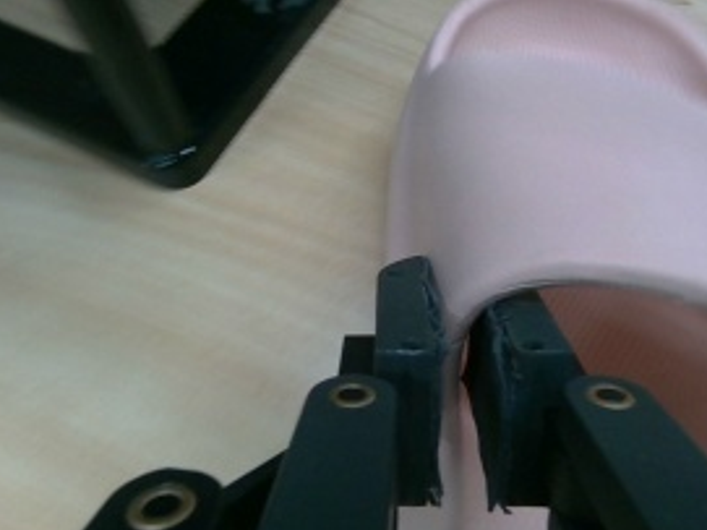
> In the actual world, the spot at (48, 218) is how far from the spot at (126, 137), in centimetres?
Around 3.6cm.
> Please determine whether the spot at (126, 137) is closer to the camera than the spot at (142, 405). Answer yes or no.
No.
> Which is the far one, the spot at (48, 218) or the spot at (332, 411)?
The spot at (48, 218).
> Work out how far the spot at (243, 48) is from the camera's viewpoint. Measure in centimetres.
Around 20.3cm.
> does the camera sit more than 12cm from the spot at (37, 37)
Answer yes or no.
Yes.
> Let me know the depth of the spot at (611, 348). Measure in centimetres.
Around 15.2cm.
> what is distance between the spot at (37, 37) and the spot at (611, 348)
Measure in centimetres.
Around 21.6cm.
